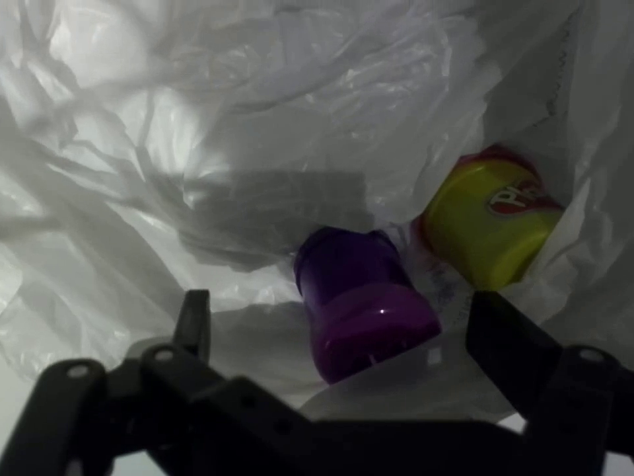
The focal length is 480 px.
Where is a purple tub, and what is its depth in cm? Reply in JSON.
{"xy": [362, 303], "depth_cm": 15.6}
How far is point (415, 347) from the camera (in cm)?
15.8
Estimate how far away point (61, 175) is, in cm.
18.0
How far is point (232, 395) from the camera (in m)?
0.093
